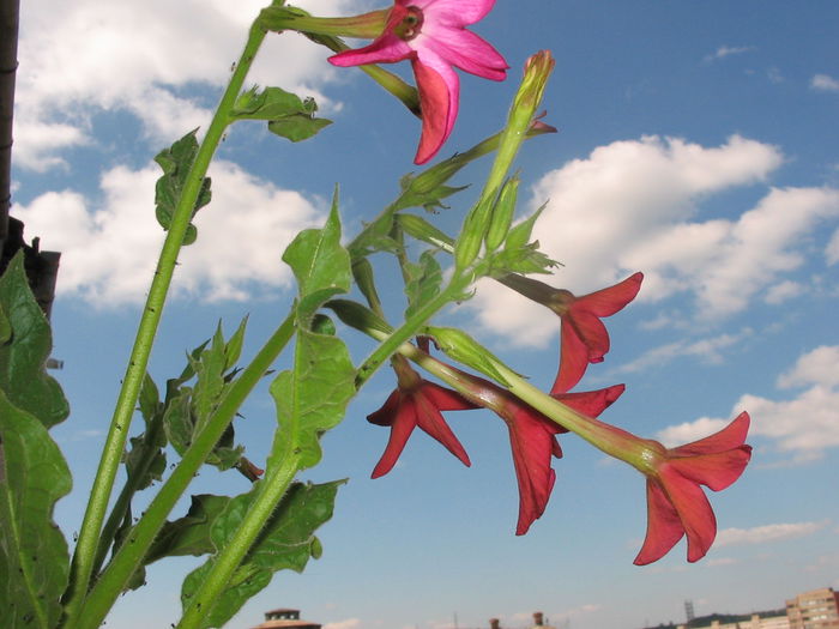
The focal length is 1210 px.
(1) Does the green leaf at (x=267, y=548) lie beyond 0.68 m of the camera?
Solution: no
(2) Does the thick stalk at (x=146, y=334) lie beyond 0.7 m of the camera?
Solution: no
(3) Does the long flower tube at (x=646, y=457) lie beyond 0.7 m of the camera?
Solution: no
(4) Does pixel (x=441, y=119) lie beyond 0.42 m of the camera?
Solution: no
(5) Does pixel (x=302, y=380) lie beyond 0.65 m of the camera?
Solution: no
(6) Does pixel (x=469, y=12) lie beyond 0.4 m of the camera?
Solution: no
